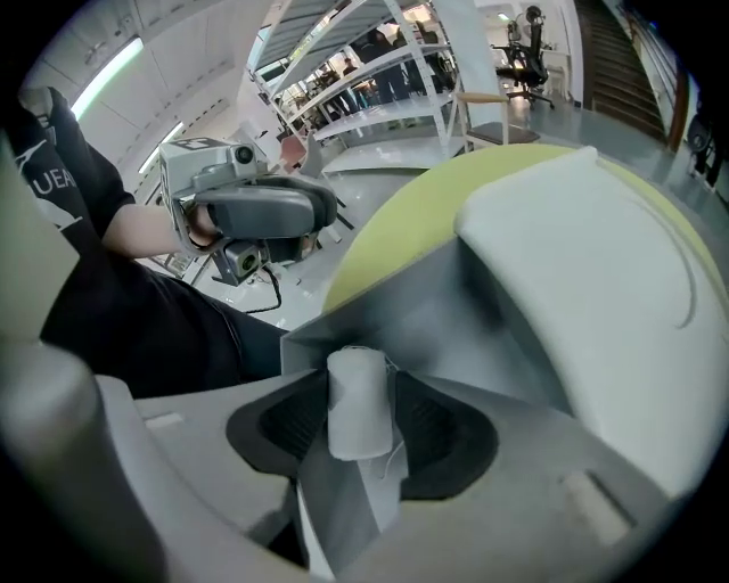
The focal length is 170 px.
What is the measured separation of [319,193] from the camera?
0.111m

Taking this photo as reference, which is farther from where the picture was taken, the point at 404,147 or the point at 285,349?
the point at 404,147

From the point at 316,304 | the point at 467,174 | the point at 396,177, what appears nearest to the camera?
the point at 467,174

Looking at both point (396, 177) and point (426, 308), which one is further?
point (396, 177)

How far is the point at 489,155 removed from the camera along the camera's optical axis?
0.190m

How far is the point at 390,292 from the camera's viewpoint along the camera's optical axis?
0.339 feet

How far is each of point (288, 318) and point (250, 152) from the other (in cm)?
146.9

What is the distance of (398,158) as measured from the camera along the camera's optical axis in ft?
4.735

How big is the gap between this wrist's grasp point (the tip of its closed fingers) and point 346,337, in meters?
0.036

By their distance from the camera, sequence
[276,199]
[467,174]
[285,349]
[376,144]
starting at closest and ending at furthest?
[276,199], [285,349], [467,174], [376,144]

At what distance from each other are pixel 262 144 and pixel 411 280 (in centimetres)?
519.8

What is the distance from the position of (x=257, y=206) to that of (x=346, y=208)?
1820 millimetres

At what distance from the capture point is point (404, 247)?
181mm

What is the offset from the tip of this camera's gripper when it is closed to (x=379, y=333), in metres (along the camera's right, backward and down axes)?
(0.022, -0.037, -0.015)

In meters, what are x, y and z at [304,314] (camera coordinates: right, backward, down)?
(-0.472, -1.370, 0.221)

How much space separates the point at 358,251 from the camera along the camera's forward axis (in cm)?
21.4

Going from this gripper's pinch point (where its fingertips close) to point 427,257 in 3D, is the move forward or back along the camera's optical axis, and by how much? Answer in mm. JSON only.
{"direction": "back", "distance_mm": 20}

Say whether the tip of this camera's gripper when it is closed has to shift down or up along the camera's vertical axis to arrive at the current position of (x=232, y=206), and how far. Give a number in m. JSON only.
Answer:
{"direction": "up", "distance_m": 0.110}

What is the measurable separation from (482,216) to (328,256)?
60.38 inches

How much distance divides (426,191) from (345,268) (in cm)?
15.2

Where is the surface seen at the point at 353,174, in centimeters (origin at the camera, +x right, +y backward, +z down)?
(-10.9, -201.9, -148.5)

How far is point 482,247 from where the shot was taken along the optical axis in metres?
0.066

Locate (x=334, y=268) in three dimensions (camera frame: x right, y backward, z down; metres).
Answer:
(-0.235, -1.441, -0.169)

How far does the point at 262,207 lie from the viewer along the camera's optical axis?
0.097 meters

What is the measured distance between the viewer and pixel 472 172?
18.9 cm

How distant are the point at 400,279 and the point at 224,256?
0.177 meters

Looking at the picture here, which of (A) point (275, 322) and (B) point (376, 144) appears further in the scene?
(B) point (376, 144)
